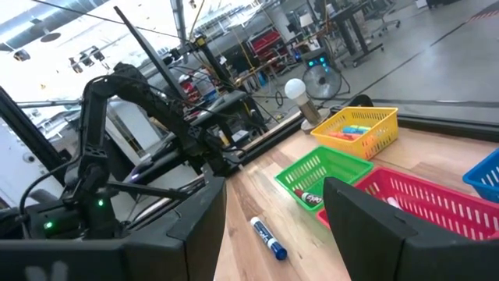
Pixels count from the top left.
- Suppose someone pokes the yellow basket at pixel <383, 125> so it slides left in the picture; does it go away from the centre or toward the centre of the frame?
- toward the centre
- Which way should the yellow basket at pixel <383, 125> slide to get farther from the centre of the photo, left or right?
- right
